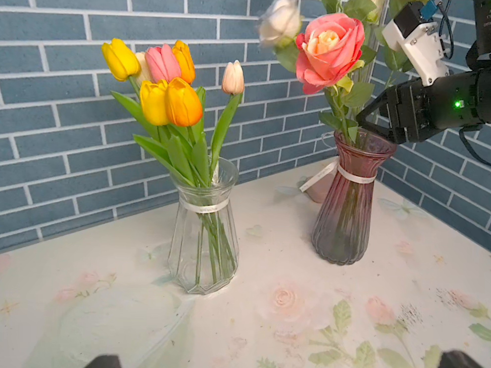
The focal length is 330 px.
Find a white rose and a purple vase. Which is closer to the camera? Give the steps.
White rose: pixel (280, 23), depth ≈ 37.9 cm
Purple vase: pixel (343, 223), depth ≈ 56.4 cm
Depths: 37.9 < 56.4
Closer to the camera: white rose
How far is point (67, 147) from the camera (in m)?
0.543
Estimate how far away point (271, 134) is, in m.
0.816
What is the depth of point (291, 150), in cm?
88.3
